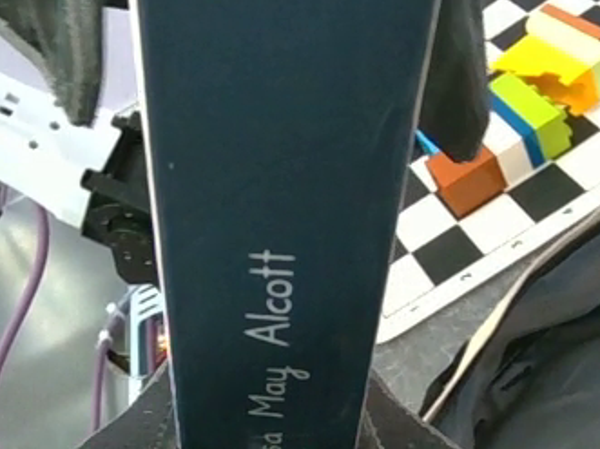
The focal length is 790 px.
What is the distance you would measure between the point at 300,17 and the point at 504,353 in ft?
1.27

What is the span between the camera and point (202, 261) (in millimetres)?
79

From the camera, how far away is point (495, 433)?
1.322 feet

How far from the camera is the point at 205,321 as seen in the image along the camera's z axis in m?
0.08

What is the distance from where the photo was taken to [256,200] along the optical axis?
0.243 ft

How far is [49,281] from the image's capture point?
0.70m

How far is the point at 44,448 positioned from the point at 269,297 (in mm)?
543

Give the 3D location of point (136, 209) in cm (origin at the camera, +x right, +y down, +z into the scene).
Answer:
(-9.7, -0.9, 46.2)

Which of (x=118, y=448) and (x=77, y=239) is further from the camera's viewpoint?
(x=77, y=239)

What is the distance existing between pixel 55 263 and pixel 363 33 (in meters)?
0.69

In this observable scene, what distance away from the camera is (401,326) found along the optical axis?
1.614 feet

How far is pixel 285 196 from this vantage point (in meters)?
0.07

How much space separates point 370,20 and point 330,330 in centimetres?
3.5

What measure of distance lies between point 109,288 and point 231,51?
0.61 metres

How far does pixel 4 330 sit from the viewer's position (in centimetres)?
68.2

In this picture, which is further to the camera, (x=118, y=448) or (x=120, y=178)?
(x=120, y=178)

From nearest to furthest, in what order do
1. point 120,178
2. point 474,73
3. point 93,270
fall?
point 474,73 → point 120,178 → point 93,270

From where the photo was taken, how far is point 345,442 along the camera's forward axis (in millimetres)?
95

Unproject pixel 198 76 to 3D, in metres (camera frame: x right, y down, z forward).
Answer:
(-0.009, -0.012, 0.067)

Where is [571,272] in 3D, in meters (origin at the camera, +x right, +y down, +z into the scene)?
(0.121, 0.022, 0.353)

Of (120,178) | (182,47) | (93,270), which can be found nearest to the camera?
(182,47)
